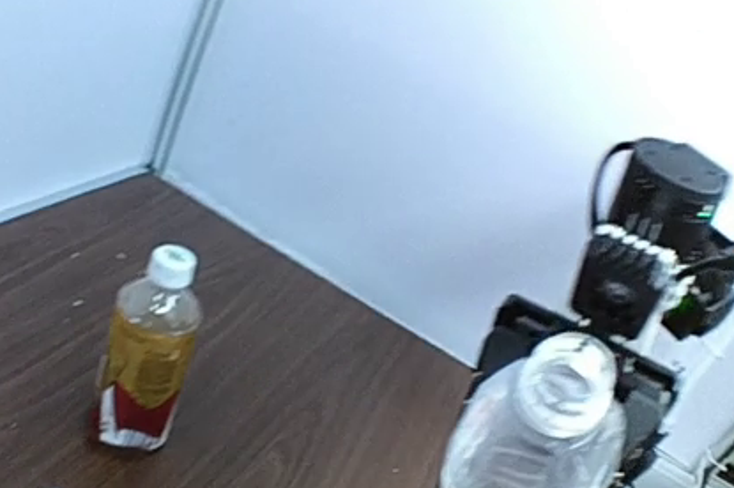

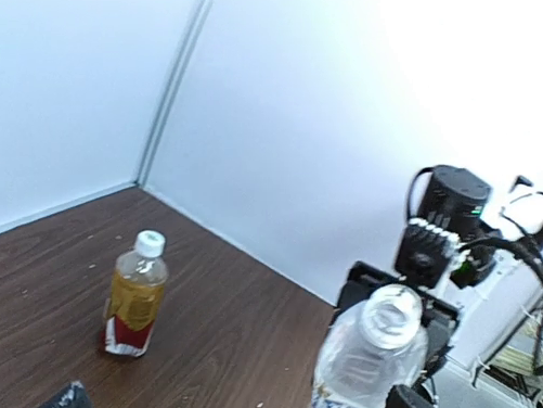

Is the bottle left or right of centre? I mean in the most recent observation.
Right.
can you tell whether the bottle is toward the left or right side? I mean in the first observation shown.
Right.
